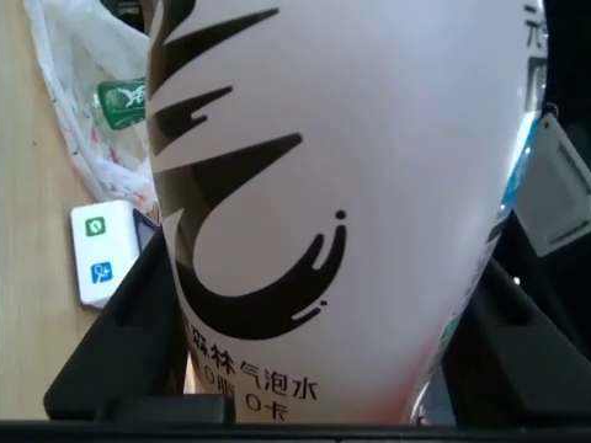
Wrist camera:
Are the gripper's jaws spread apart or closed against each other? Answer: Spread apart
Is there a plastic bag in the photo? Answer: Yes, at the upper left.
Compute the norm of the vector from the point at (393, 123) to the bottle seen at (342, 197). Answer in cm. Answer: 1.2 centimetres.
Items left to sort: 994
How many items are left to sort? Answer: There are 994 items left to sort.
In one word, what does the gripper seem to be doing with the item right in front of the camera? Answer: Grasping
